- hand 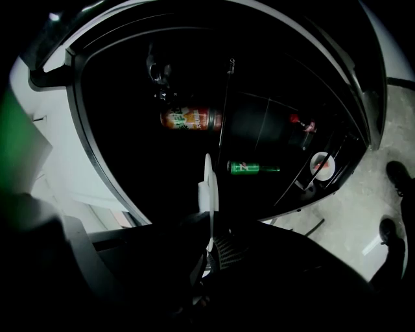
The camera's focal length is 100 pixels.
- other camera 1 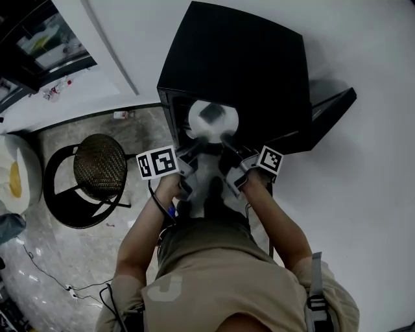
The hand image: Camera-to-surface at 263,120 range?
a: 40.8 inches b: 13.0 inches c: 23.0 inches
b
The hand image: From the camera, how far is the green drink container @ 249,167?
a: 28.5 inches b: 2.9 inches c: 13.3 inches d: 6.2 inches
c
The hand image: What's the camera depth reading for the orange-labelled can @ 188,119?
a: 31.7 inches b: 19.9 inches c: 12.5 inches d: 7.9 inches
d
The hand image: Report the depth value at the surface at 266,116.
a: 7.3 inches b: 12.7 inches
b
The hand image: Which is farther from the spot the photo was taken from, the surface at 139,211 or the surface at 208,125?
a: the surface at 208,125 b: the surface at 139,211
a
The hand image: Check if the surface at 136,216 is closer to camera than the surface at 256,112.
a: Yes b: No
a
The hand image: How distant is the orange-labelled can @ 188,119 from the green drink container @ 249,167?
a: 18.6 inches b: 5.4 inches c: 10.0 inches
c
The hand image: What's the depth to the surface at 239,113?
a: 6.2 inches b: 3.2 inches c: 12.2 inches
c
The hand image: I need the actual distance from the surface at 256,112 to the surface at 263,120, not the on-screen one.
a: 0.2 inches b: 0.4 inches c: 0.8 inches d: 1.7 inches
d
